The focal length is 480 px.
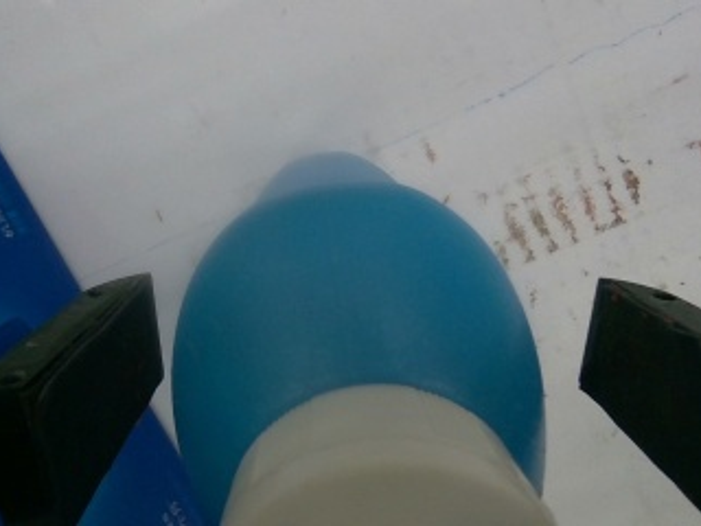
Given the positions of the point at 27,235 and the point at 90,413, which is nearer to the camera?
the point at 90,413

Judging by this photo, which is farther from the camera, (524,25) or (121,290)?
(524,25)

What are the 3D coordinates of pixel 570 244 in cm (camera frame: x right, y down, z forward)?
(10.5, -0.9, 23.4)

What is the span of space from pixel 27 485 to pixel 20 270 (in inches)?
6.04

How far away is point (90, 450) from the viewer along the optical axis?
72mm

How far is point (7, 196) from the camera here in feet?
0.631

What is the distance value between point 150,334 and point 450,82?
0.171 meters

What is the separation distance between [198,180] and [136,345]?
0.443 feet

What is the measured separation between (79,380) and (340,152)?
16.1 centimetres

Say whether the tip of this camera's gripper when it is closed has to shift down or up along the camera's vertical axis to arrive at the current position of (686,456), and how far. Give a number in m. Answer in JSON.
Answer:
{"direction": "down", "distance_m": 0.022}

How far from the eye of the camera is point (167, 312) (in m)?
0.224

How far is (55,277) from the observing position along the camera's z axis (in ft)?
0.663

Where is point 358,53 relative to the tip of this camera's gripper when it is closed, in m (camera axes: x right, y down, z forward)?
(0.000, -0.098, 0.091)

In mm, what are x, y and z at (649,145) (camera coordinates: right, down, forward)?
(137, -54, 225)

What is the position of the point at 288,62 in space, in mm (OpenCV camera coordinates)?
(-27, -86, 203)

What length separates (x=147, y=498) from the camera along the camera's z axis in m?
0.203

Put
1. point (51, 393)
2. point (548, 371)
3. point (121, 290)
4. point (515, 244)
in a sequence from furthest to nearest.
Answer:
point (548, 371)
point (515, 244)
point (121, 290)
point (51, 393)

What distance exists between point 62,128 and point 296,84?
10.5cm

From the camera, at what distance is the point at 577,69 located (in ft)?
0.703

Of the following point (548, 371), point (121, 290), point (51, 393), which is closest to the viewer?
point (51, 393)

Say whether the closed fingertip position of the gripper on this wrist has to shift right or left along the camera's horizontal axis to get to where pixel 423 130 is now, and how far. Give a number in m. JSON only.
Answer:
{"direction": "right", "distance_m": 0.030}

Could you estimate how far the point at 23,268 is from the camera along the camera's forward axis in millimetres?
184

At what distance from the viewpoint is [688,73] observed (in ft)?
0.721

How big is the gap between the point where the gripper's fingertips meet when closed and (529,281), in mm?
151

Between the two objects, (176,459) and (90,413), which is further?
(176,459)

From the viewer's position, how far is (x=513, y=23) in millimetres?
208

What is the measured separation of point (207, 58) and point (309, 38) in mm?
45
